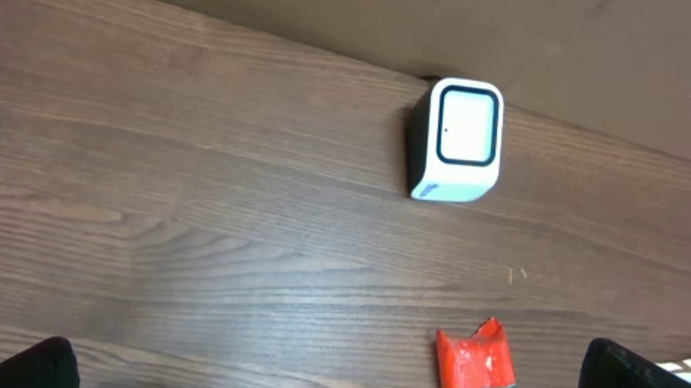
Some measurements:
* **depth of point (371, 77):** 60.3 centimeters
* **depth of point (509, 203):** 60.8 centimeters
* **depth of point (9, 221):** 43.3 centimeters
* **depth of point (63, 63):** 49.2 centimeters
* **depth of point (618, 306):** 61.0 centimeters
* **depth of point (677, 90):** 57.9 centimeters
